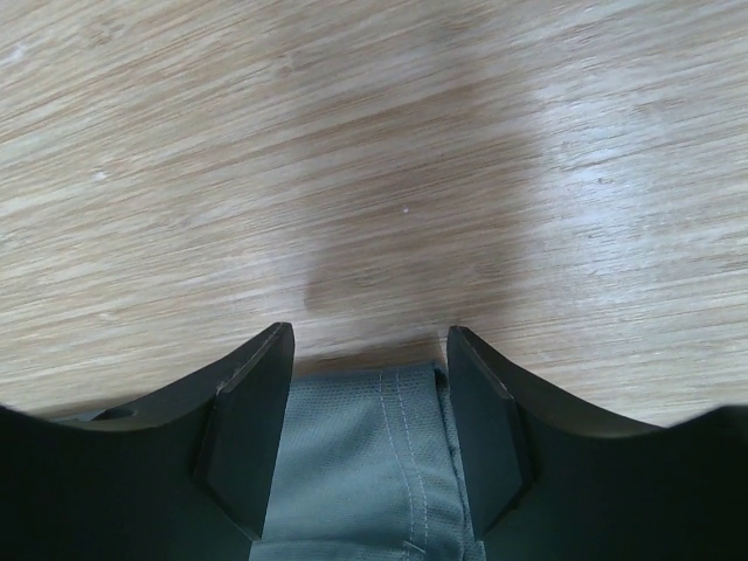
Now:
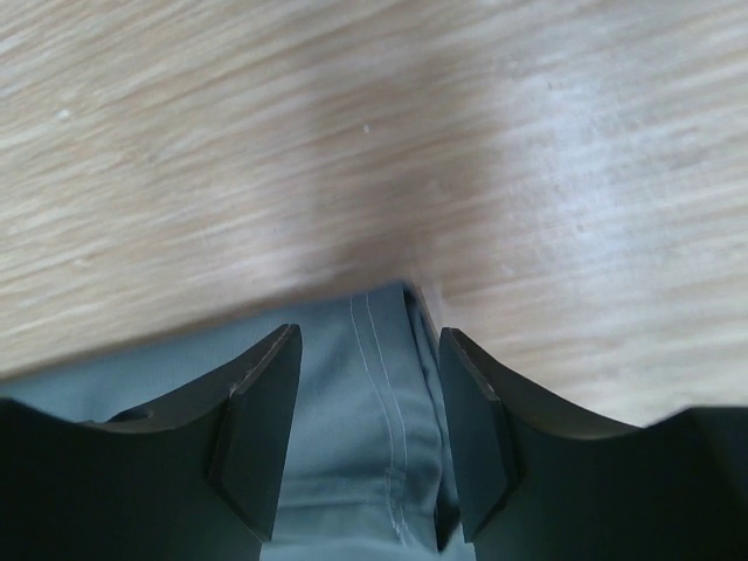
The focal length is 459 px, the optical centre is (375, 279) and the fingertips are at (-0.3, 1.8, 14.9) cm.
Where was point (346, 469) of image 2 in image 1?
[363, 536]
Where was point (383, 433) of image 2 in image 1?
[404, 503]
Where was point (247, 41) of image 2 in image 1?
[289, 119]
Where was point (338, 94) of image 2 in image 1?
[378, 174]
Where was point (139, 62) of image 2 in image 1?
[179, 132]
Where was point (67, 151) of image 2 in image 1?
[101, 211]
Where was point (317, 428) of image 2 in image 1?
[337, 493]
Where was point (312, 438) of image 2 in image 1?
[331, 503]
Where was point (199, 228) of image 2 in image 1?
[228, 292]
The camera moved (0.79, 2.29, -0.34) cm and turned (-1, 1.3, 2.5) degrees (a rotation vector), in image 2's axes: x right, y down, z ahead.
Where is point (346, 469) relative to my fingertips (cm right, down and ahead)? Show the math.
In image 1: (363, 536)
Lens distortion: small
With the camera's turn undone = (363, 536) rotated by (1, -1.3, -2.5) degrees = (364, 526)
Parallax in y = 526 - 469 = 57 px
Pixels from centre = 526 - 279 = 247 px
Depth = (focal length * move down - pixels from centre * move ahead) / parallax = (459 * 2.29 - 247 * (-0.34)) / 57 = (1051.11 - (-83.98)) / 57 = 1135.09 / 57 = 19.9 cm
Right of the camera = (x - centre x) * depth / focal length = (346 - 375) * 19.9 / 459 = -1.3 cm
Down from the camera = (y - centre y) * depth / focal length = (469 - 279) * 19.9 / 459 = 8.2 cm
Offset = (right, down, depth) - fingertips = (-1.3, 8.2, 19.9) - (-0.3, 1.8, 14.9) = (-1.0, 6.4, 5.0) cm
Between the fingers? no
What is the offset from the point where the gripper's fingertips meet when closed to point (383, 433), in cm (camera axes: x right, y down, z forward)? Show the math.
In image 1: (404, 503)
Lens distortion: small
With the camera's turn undone = (404, 503) rotated by (1, -1.3, -2.5) degrees = (403, 492)
Parallax in y = 492 - 433 = 59 px
Pixels from centre = 492 - 279 = 213 px
Depth = (focal length * move down - pixels from centre * move ahead) / parallax = (459 * 2.29 - 213 * (-0.34)) / 59 = (1051.11 - (-72.42)) / 59 = 1123.53 / 59 = 19.0 cm
Right of the camera = (x - centre x) * depth / focal length = (383 - 375) * 19.0 / 459 = 0.3 cm
Down from the camera = (y - centre y) * depth / focal length = (433 - 279) * 19.0 / 459 = 6.4 cm
Offset = (right, down, depth) - fingertips = (0.3, 6.4, 19.0) - (-0.3, 1.8, 14.9) = (0.6, 4.6, 4.1) cm
Between the fingers? no
